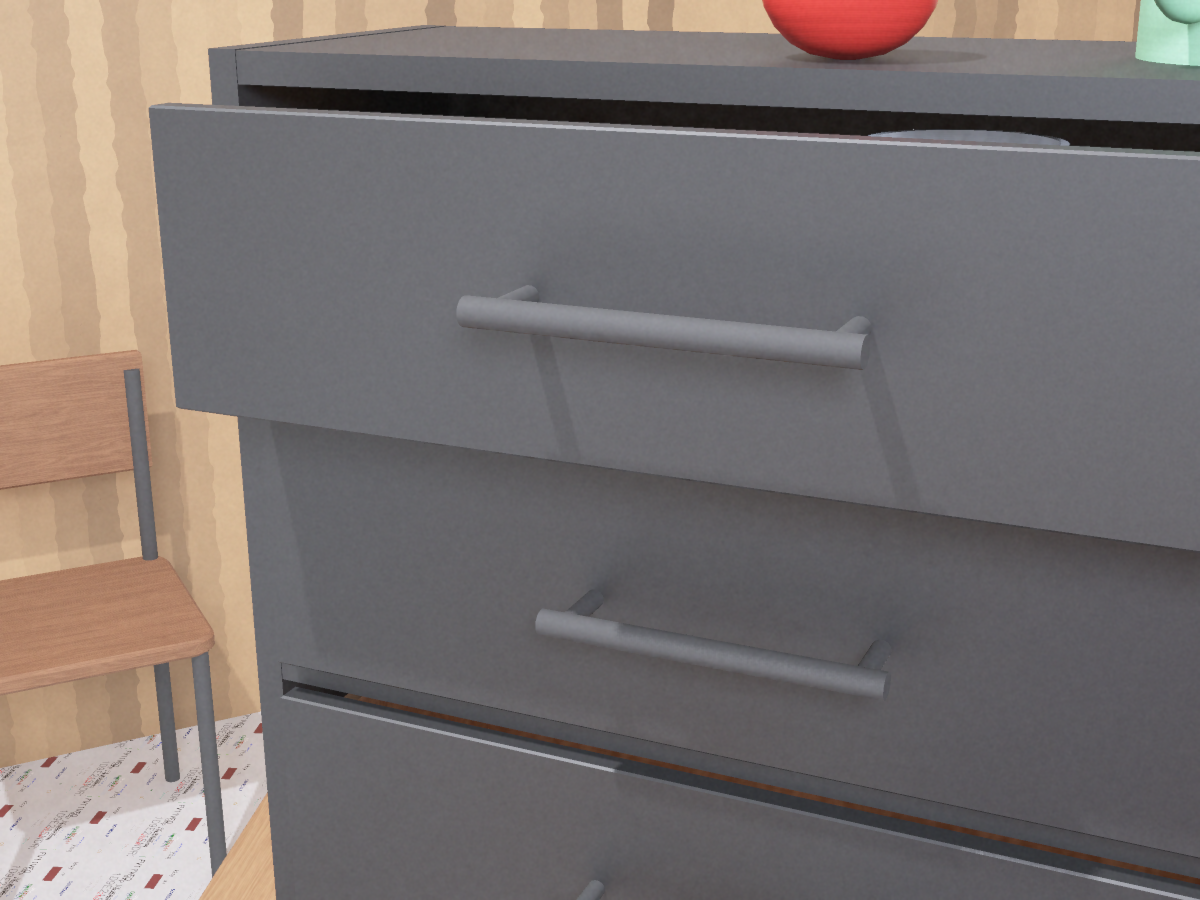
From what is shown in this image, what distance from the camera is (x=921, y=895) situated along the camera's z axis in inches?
24.93

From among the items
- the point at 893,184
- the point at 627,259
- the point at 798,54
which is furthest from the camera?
the point at 798,54

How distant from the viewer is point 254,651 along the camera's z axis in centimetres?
327.6

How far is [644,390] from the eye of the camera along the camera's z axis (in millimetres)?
557

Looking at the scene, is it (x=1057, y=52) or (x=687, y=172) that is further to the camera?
(x=1057, y=52)

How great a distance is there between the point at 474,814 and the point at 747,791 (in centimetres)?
13.3

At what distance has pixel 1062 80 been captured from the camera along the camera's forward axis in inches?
21.00

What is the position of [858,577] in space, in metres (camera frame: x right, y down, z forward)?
(0.099, 0.049, 0.604)

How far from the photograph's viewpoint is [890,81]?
0.56 metres

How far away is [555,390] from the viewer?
57.2 centimetres

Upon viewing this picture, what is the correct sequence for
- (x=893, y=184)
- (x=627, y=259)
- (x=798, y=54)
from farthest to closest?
(x=798, y=54) > (x=627, y=259) > (x=893, y=184)

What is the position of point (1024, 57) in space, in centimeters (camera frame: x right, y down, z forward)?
(16.3, -15.1, 60.9)

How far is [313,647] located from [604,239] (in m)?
0.28

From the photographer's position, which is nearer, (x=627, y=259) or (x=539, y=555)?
(x=627, y=259)

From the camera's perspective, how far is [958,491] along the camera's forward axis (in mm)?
520

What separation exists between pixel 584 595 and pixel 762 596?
75mm

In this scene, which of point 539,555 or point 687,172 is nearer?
point 687,172

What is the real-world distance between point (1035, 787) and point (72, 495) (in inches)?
105.69

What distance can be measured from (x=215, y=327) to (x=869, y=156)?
0.27m

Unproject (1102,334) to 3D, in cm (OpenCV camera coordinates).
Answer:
(15.4, -3.6, 48.7)

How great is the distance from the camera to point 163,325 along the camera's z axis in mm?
3002

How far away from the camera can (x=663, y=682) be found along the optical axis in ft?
2.15

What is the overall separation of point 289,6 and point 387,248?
2.52 meters
